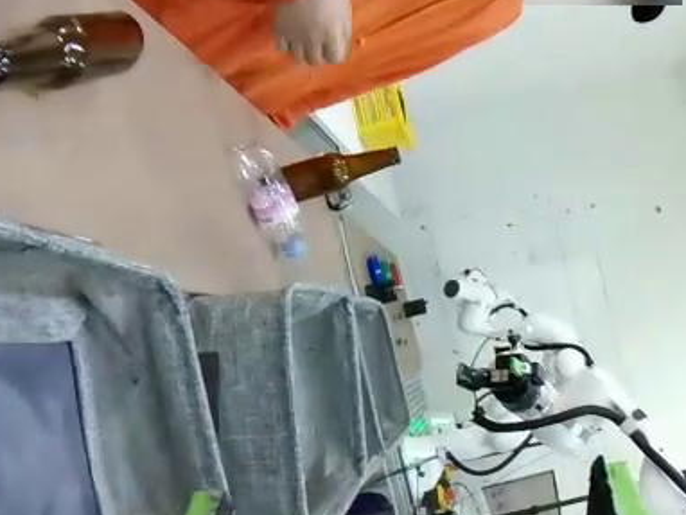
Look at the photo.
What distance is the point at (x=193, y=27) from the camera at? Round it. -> 81 cm
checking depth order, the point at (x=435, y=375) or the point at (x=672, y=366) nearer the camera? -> The point at (x=672, y=366)
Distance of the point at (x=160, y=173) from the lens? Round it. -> 60 cm
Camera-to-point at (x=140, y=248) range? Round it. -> 53 cm
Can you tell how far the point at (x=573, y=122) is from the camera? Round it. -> 348 cm
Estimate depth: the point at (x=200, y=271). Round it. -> 63 cm
